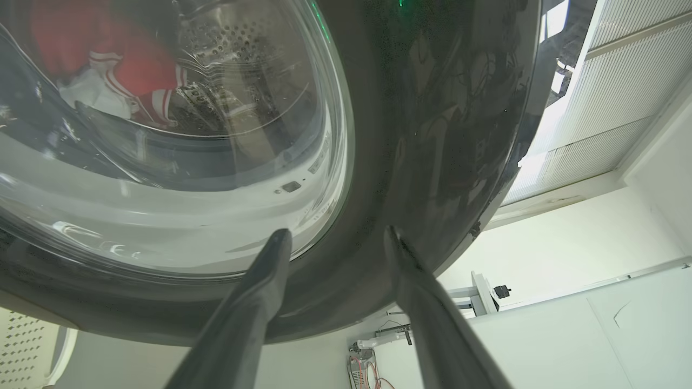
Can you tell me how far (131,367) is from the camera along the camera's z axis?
48.2 cm

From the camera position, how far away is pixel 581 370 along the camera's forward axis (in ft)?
3.976

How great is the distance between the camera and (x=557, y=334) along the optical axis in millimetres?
1327

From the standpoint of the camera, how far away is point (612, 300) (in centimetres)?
128.3

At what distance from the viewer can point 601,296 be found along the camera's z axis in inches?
51.67

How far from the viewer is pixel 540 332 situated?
1.356 m

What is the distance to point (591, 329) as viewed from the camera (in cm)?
127.2
